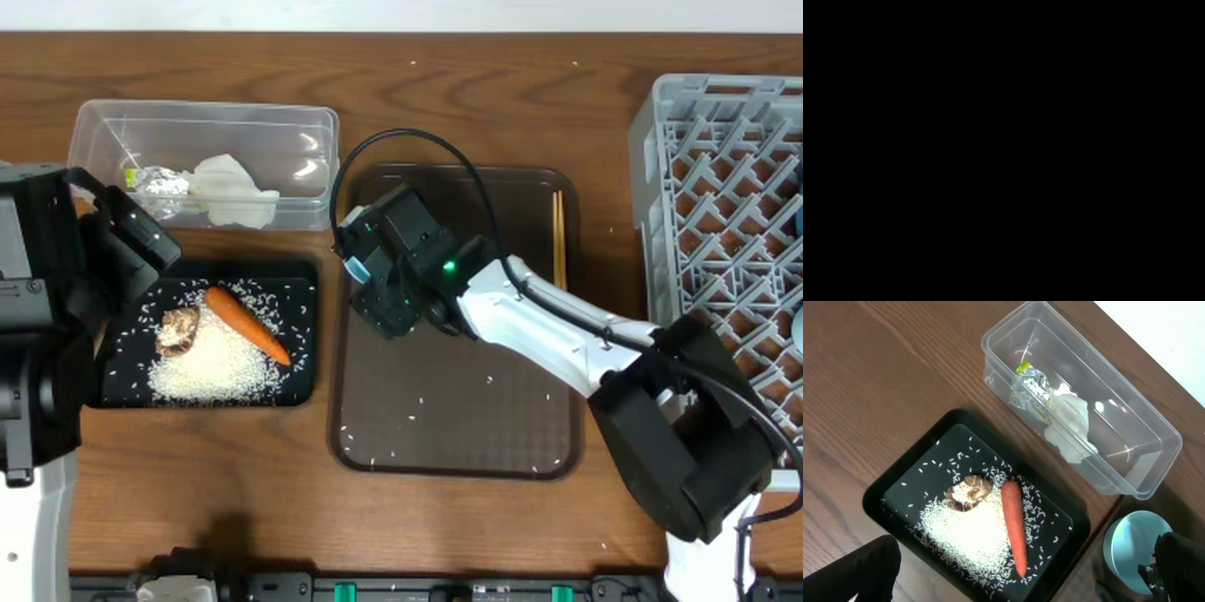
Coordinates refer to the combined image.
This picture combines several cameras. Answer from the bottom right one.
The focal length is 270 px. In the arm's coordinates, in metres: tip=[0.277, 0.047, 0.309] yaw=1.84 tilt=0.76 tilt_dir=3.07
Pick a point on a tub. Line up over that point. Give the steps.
Tub: at (1127, 443)
Spot straight below the gripper: (960, 527)
Offset right in the image ≈ 0.285 m
Offset up in the image ≈ 0.147 m
Image right, in the arm's axes = (cos(yaw), sin(yaw)) = (cos(1.84), sin(1.84)) = (-0.266, 0.964)
Image up, in the arm's axes = (-sin(yaw), cos(yaw)) = (-0.964, -0.266)
Move = offset right · image right + offset up · image up = 0.285 · (-0.266, 0.964) + 0.147 · (-0.964, -0.266) = (-0.218, 0.236) m
Target = tip + move = (0.277, 0.047) + (-0.218, 0.236) = (0.059, 0.283) m
Length of the move = √((-0.218)² + 0.236²) = 0.321 m
Lined up already (within 0.02 m)? 0.321 ≥ 0.02, so no
